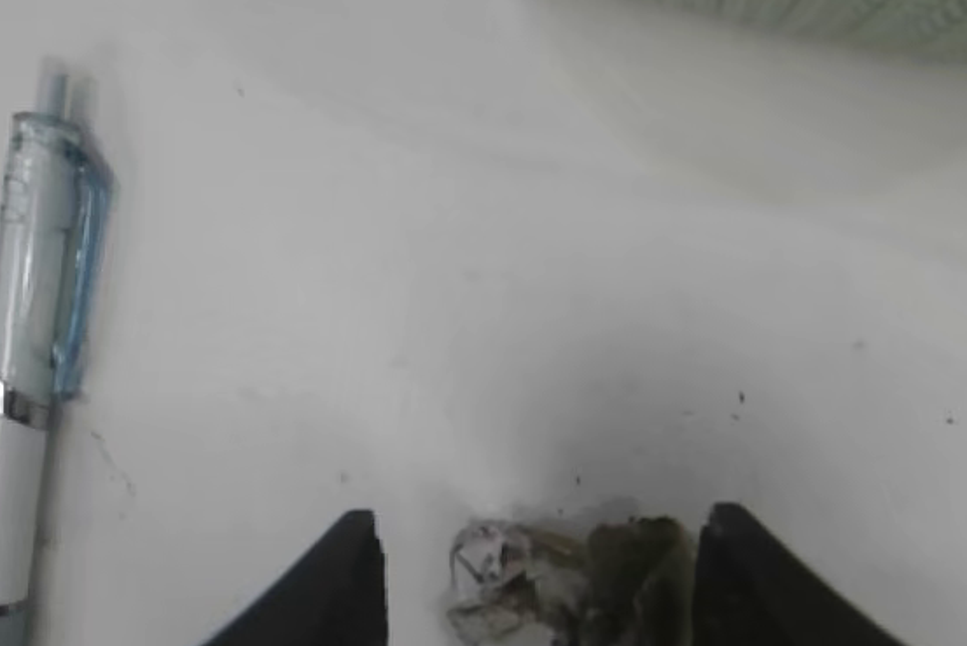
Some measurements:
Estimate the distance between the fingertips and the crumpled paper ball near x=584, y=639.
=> 0.6 in
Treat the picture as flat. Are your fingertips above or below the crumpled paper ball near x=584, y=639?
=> above
